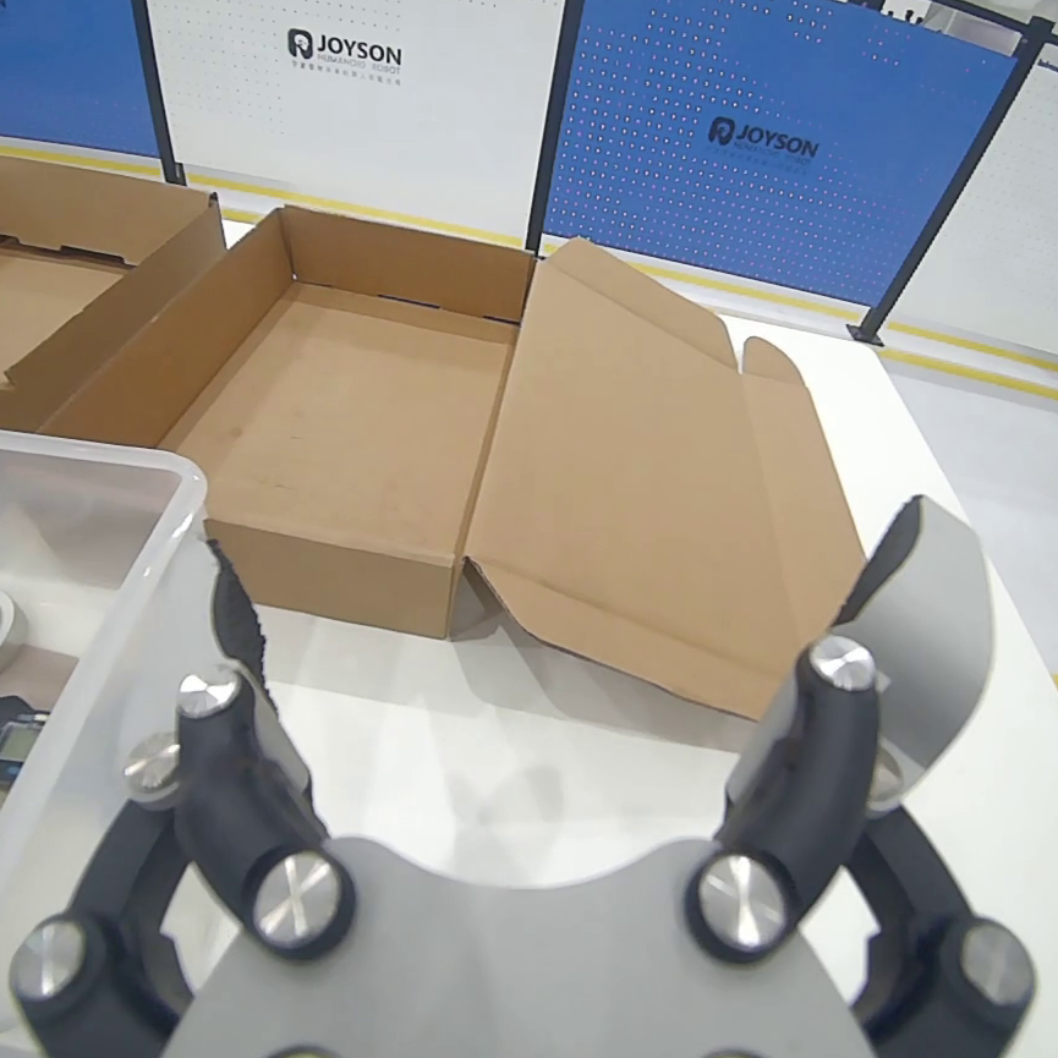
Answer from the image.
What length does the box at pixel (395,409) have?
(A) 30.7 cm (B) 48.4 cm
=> B
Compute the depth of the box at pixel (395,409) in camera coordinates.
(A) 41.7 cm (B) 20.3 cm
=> A
